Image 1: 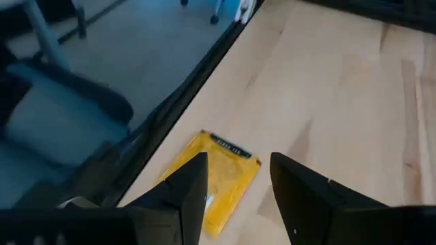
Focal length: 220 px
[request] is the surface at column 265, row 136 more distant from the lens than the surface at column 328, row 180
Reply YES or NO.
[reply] YES
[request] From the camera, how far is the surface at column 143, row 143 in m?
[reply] around 0.198 m
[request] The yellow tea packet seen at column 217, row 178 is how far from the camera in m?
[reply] around 0.180 m
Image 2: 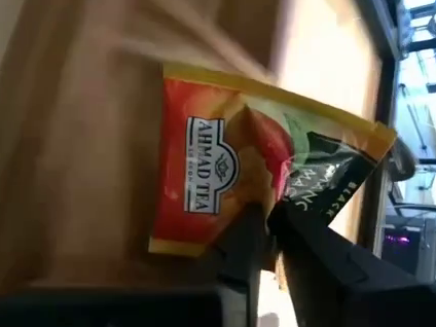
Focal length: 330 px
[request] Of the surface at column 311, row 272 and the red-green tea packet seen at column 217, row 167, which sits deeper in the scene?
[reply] the red-green tea packet seen at column 217, row 167
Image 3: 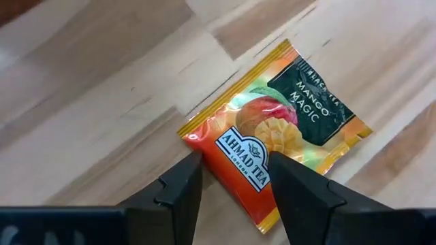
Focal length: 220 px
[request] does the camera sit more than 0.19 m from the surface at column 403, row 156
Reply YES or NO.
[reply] NO
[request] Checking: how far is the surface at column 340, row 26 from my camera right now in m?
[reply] around 0.119 m
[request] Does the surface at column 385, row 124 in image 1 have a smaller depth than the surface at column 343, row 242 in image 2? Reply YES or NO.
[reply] NO
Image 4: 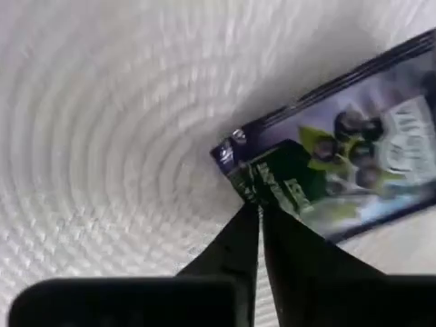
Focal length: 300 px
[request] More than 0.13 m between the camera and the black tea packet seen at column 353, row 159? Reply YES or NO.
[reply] NO
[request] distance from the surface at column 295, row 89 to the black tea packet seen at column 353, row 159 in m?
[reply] around 0.030 m
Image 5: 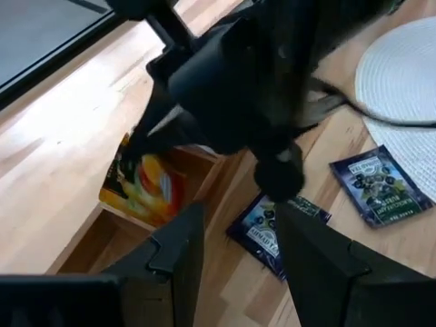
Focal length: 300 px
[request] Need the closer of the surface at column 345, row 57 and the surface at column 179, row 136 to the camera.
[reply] the surface at column 179, row 136
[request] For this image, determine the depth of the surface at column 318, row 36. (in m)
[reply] around 0.154 m
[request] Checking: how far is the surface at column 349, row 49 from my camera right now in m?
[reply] around 0.414 m
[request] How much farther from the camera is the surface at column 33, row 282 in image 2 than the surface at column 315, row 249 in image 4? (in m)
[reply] 0.040 m
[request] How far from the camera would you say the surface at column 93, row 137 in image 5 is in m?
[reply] around 0.348 m
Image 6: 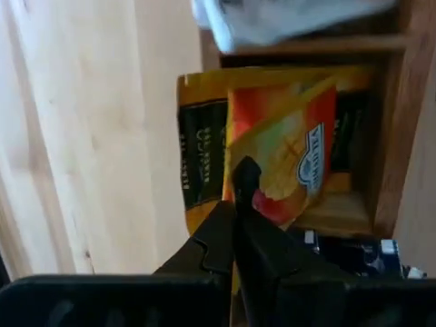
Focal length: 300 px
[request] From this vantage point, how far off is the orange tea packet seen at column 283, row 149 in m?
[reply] around 0.110 m
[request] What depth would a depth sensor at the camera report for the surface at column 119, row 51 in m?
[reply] around 0.174 m
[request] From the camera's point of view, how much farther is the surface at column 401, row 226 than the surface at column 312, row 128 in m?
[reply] around 0.049 m
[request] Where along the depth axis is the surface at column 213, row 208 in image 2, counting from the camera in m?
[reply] around 0.108 m
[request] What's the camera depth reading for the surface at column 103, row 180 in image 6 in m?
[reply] around 0.216 m
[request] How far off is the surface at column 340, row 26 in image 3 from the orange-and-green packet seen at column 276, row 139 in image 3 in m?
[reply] around 0.073 m
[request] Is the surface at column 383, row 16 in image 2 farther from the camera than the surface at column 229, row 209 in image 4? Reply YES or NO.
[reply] YES
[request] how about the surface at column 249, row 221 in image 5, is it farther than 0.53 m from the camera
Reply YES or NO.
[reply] NO
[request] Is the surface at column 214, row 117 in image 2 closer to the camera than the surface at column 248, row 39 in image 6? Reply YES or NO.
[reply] NO
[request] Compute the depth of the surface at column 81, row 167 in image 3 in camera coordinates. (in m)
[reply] around 0.101 m
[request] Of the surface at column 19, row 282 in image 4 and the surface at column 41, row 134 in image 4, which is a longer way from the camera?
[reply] the surface at column 19, row 282 in image 4
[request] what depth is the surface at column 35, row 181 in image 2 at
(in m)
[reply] around 0.109 m
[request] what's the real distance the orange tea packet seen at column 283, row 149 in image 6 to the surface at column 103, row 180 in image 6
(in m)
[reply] around 0.153 m
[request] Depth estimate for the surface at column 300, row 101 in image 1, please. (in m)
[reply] around 0.238 m
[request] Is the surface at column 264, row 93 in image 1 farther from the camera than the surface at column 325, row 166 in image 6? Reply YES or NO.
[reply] YES
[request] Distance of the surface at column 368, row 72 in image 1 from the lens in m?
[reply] around 0.268 m
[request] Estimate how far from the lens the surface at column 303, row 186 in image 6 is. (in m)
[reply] around 0.121 m
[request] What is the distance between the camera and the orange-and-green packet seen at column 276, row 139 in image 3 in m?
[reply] around 0.108 m
